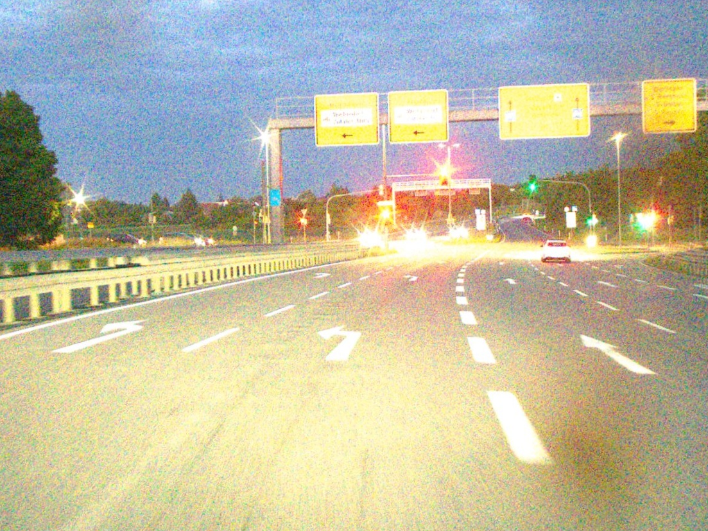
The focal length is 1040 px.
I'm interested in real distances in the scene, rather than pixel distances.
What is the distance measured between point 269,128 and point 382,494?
4363 cm

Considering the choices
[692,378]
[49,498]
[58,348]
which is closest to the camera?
[49,498]

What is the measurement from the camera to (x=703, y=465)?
753cm

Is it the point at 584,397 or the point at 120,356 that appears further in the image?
the point at 120,356

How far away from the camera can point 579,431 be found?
348 inches

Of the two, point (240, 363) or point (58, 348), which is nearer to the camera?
point (240, 363)

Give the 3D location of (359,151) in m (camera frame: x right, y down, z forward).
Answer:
(0.31, -6.01, 57.07)

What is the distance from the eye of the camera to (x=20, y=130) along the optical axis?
7415 cm

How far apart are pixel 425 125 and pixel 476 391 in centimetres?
3803

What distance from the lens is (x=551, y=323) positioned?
68.8ft

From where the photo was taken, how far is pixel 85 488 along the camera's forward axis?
254 inches

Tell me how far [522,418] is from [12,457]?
4.41m

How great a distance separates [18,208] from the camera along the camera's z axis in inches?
2831

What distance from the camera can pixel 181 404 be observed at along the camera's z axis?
9643 millimetres

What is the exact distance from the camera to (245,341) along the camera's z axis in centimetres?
1556

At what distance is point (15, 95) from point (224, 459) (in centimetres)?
7289

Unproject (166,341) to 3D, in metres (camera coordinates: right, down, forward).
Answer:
(-2.80, 1.07, 15.39)

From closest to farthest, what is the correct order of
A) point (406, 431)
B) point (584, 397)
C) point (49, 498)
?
point (49, 498) < point (406, 431) < point (584, 397)

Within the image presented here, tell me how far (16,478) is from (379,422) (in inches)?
127

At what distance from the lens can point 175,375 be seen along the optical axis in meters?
11.6

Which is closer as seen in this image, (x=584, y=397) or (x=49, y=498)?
(x=49, y=498)

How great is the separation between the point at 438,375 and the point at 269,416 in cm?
364

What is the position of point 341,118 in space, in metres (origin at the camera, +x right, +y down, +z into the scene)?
(-0.57, -6.59, 48.62)
